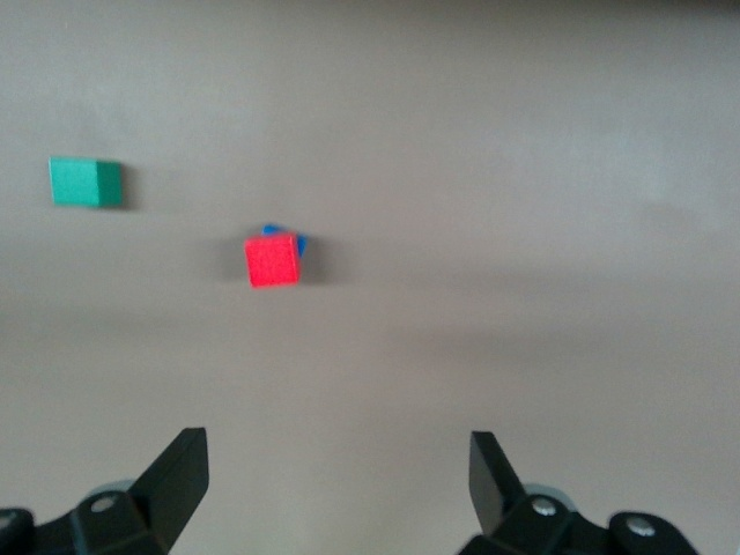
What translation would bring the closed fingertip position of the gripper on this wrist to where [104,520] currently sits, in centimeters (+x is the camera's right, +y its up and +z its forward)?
(-5.0, 0.5, -6.4)

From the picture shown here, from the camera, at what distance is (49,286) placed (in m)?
0.543

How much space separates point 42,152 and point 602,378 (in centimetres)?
76.6

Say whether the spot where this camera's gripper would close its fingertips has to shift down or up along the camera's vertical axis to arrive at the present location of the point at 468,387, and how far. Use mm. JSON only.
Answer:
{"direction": "down", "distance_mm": 89}

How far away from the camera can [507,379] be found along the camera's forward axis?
0.611 meters

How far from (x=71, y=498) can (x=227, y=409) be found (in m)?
0.253

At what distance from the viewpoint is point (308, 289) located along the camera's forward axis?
0.566m

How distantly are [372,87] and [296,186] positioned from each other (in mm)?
146

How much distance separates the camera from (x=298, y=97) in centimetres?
51.7

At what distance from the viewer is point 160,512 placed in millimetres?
116

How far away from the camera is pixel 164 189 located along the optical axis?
0.529 metres

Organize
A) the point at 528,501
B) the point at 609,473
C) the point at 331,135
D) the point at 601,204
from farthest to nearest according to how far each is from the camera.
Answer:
1. the point at 609,473
2. the point at 601,204
3. the point at 331,135
4. the point at 528,501

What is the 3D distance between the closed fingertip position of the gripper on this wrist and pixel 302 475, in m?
0.514

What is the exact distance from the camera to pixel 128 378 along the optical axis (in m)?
0.575

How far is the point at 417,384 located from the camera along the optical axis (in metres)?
0.604

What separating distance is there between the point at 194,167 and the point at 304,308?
21.4cm

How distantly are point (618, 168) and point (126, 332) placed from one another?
653 millimetres

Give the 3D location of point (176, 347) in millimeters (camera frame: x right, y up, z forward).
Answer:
(-252, -87, 571)

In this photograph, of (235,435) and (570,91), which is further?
(235,435)

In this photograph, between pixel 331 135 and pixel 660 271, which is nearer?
pixel 331 135

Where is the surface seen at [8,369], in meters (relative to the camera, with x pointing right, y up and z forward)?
(-0.462, -0.114, 0.562)

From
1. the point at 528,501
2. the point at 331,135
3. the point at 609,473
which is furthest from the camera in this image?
the point at 609,473

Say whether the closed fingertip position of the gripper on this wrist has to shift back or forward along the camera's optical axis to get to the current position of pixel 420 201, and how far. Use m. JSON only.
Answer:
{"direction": "forward", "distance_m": 0.388}

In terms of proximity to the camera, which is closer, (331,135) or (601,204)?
(331,135)

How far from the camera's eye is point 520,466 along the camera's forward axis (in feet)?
2.107

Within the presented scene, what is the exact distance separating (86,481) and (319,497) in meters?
0.317

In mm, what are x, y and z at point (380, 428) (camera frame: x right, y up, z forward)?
(11, -205, 614)
